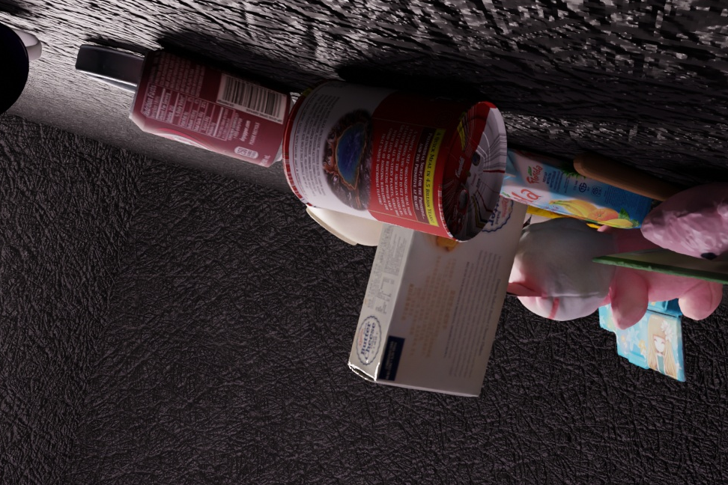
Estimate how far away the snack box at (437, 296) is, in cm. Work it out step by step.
Edge pixels: (501, 197), (449, 393)
Real size ≈ 17.2 cm
Size in the image = √((501 − 449)² + (393 − 197)²) = 203 px
Focal length ≈ 690 px
Depth = focal length × real size / size in the image = 690 × 17.2 / 203 = 58.5 cm
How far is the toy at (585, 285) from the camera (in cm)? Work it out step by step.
Edge pixels: (513, 260), (721, 298)
Real size ≈ 20.3 cm
Size in the image = √((721 − 513)² + (298 − 260)²) = 211 px
Depth = focal length × real size / size in the image = 690 × 20.3 / 211 = 66.4 cm
